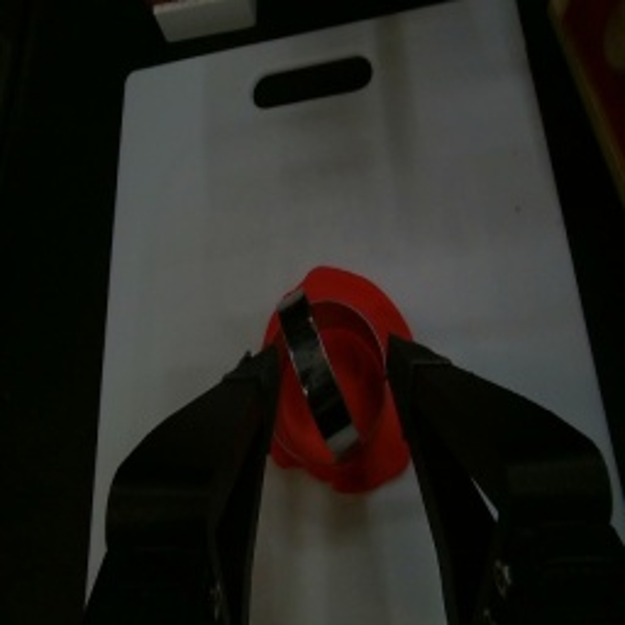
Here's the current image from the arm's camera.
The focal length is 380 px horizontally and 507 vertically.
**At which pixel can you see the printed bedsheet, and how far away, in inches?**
I can't see the printed bedsheet here.

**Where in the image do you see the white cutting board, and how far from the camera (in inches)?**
(196,245), 9 in

